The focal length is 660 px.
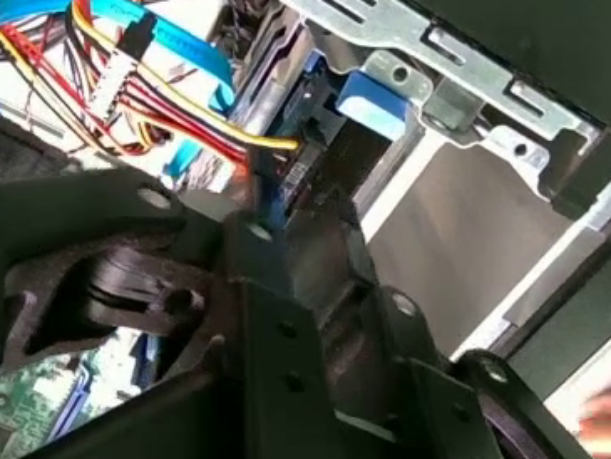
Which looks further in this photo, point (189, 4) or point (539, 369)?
point (189, 4)

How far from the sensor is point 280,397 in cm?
8.0

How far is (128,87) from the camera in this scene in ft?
0.485

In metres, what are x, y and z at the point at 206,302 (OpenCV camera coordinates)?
(-0.017, 0.012, 0.111)

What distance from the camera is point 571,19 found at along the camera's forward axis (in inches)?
5.42

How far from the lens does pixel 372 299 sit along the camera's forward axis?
0.125m

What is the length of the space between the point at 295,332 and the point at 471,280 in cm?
14.8

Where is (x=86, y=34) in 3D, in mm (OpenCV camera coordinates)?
(-50, -45, 149)

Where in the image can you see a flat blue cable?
(52, 2)

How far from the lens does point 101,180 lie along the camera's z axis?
106 millimetres

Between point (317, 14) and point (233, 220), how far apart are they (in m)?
0.048

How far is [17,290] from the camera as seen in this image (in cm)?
8.1

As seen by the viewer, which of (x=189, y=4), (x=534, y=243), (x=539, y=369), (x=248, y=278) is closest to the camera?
(x=248, y=278)

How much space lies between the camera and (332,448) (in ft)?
0.251

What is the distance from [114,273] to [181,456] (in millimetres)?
38

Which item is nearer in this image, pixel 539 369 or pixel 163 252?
pixel 163 252

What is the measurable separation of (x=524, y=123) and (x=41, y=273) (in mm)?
111

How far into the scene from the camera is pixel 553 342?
6.90 inches
